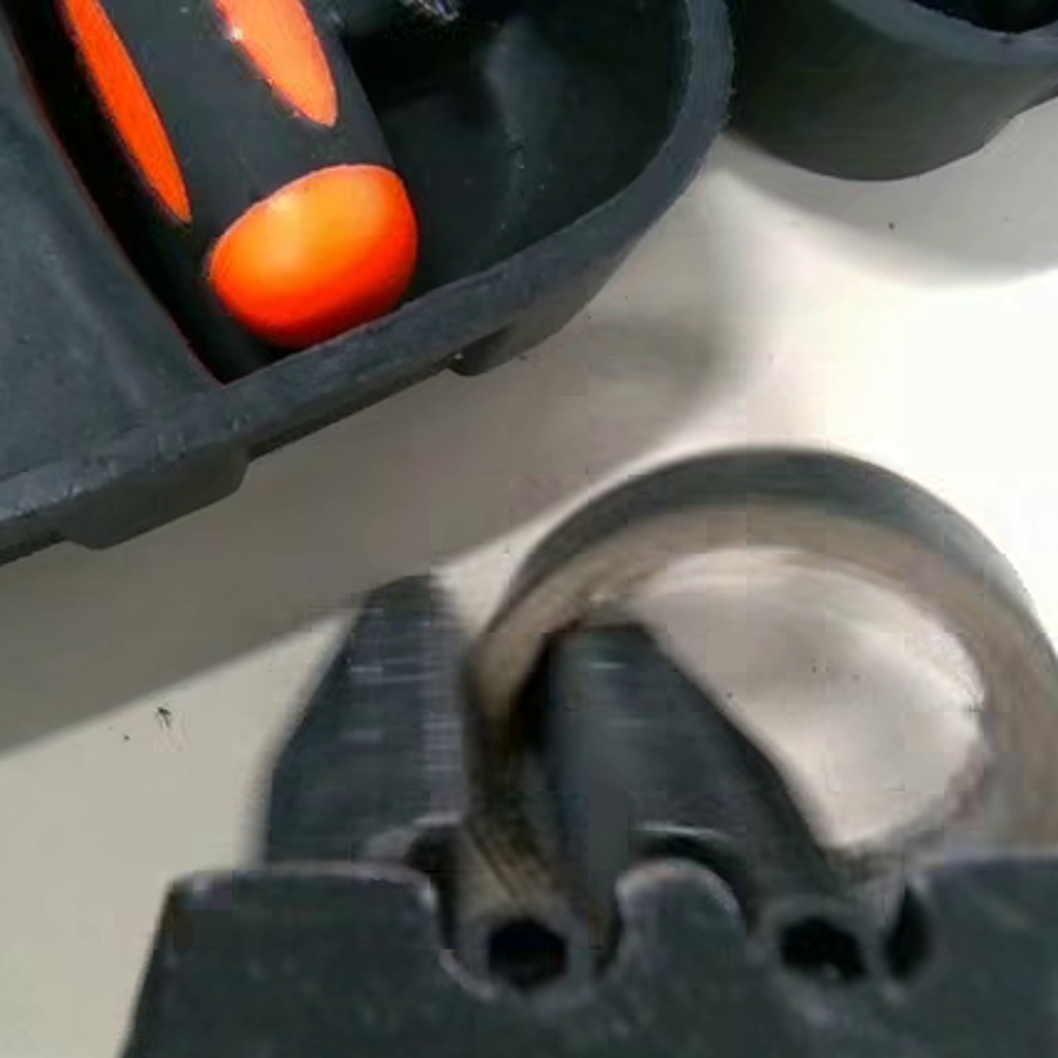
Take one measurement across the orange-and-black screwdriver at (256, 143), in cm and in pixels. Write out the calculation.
True size ~ 2.5 cm
Opposite edges: (142, 189), (367, 100)
Size in pixels = sqrt((367 - 142)**2 + (189 - 100)**2) = 242 px
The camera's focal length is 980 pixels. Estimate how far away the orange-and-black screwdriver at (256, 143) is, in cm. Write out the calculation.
Depth = focal length * true size / size in pixels = 980 * 2.5 / 242 = 10.1 cm
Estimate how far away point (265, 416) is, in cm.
8.6
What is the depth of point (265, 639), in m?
0.107
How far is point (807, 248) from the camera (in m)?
0.125
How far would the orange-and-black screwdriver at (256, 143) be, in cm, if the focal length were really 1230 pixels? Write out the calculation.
Depth = focal length * true size / size in pixels = 1230 * 2.5 / 242 = 12.7 cm
